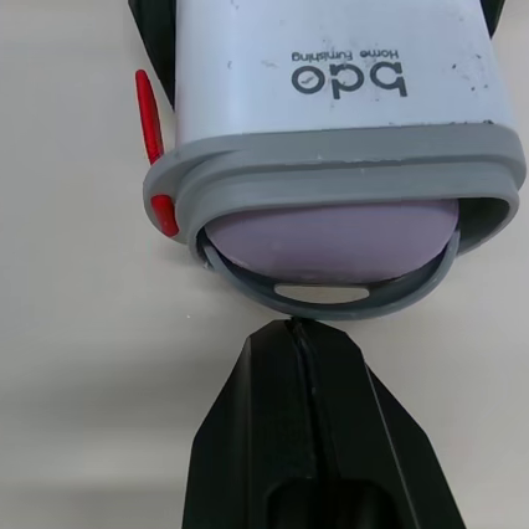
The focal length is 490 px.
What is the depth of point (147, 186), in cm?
8.9
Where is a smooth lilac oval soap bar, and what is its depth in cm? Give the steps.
Position in the image: (370, 242)
Edge pixels: (220, 252), (449, 238)
Size in pixels = √((449 − 220)² + (252 − 238)²) = 229 px
Real size ≈ 4.2 cm
Depth = focal length × real size / size in pixels = 490 × 4.2 / 229 = 9.0 cm
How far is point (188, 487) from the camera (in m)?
0.062
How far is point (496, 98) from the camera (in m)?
0.085
